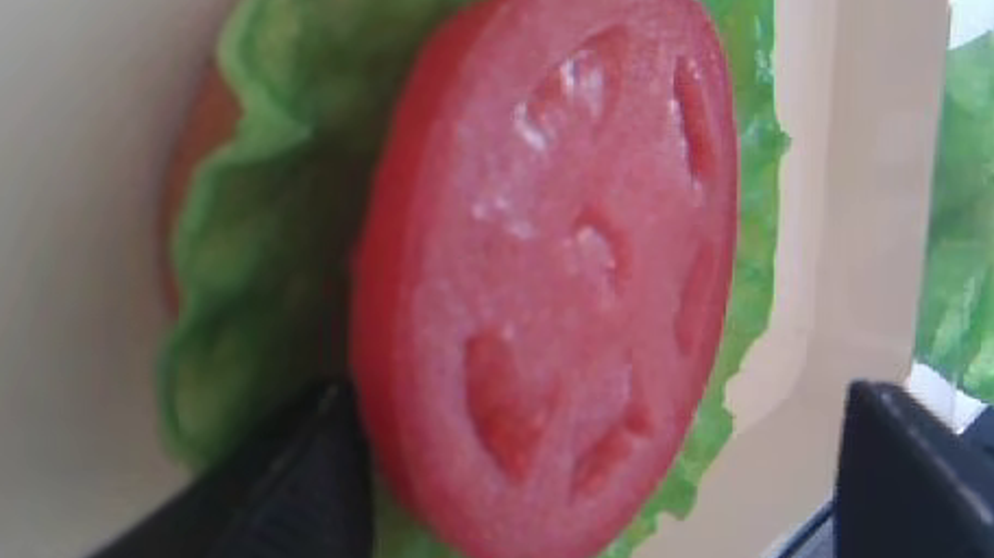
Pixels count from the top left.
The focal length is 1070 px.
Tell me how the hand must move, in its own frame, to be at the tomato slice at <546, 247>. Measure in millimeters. Left 7 millimeters, up 19 millimeters, forward 7 millimeters
